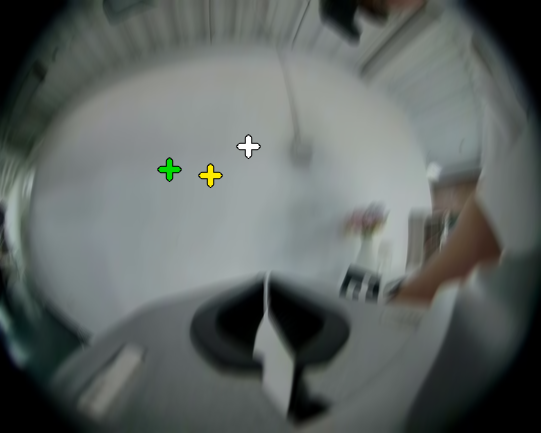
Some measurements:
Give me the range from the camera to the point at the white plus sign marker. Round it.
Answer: About 0.50 m.
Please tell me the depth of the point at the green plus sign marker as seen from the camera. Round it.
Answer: About 0.43 m.
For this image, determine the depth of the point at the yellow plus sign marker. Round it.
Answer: About 0.47 m.
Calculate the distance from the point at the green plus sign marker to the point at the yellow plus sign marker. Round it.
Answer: About 0.19 m.
